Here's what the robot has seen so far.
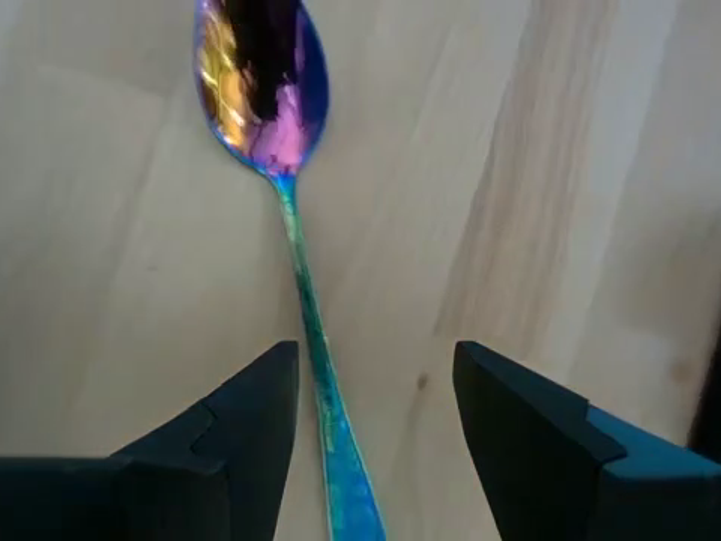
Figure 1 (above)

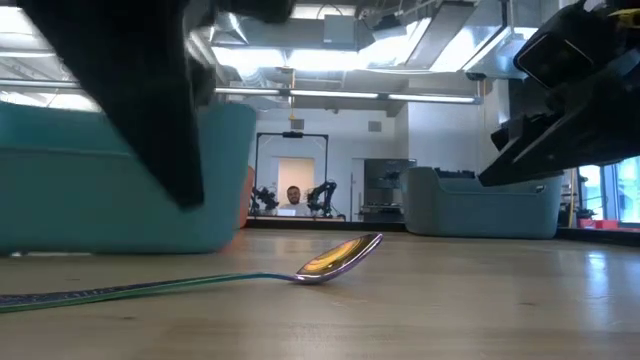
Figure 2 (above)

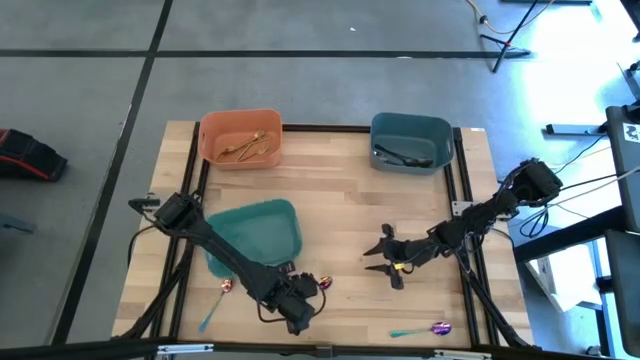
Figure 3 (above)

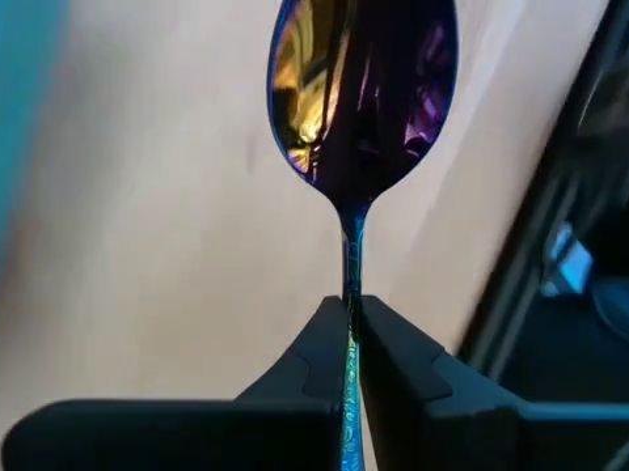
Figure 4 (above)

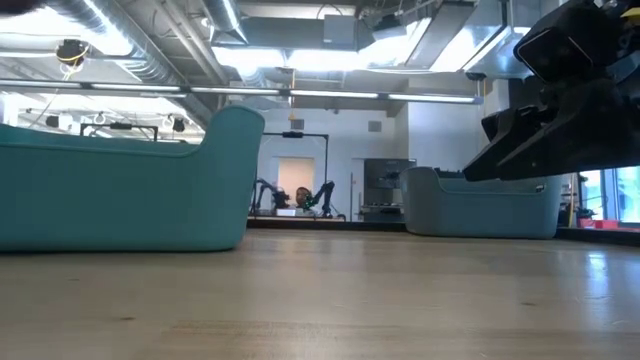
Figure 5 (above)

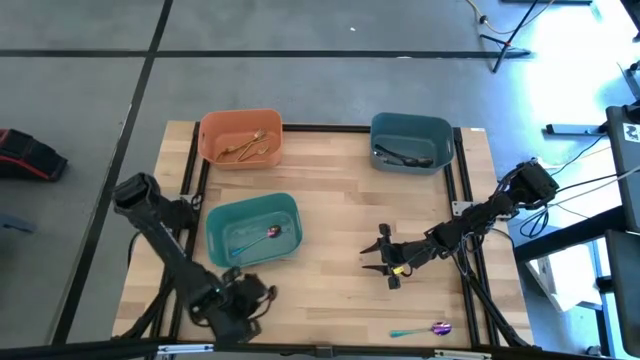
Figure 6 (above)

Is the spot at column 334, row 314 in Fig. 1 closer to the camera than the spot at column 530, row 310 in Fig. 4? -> yep
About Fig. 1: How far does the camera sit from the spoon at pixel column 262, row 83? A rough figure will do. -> 135 millimeters
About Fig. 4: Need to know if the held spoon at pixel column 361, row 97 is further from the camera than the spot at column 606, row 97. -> nope
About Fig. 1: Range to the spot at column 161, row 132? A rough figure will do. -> 140 millimeters
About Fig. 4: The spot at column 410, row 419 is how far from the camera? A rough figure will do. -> 63 millimeters
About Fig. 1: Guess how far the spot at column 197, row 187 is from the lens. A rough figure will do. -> 142 millimeters
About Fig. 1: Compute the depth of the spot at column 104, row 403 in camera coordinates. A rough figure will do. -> 137 millimeters
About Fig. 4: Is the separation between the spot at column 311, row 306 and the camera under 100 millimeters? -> nope
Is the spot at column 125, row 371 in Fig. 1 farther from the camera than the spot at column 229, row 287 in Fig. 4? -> nope
